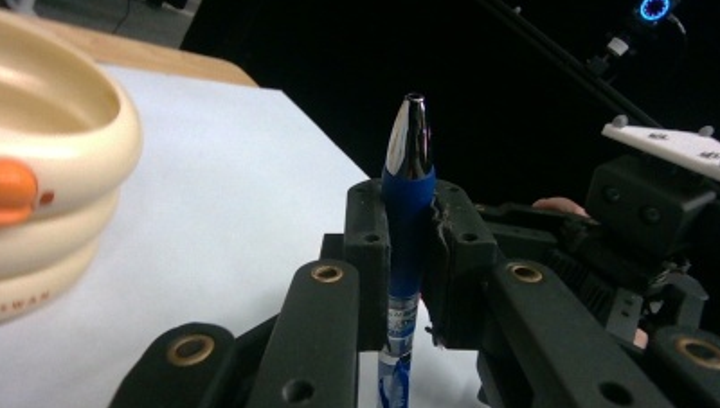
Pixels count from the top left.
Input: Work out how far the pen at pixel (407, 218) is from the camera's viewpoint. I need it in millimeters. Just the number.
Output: 92
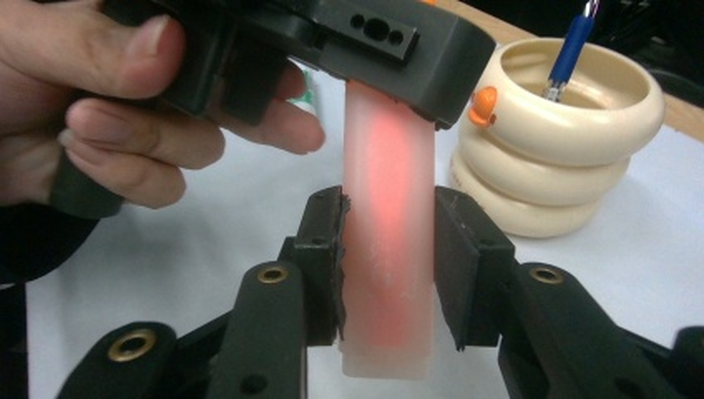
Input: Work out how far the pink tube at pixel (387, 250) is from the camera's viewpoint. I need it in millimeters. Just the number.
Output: 87
